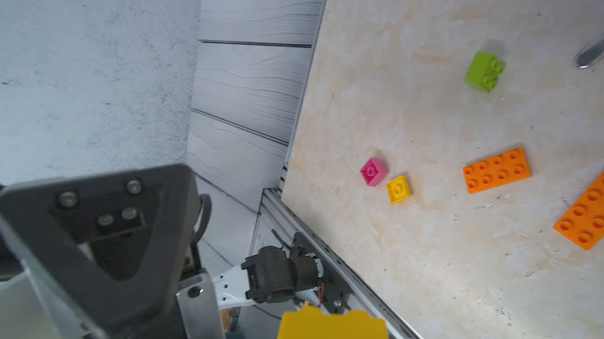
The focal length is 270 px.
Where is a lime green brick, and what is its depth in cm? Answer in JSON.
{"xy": [484, 70], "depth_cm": 28.9}
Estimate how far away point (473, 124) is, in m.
0.327
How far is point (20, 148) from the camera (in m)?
0.434
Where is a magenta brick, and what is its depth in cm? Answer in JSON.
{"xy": [374, 171], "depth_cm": 42.4}
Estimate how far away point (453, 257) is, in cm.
34.0
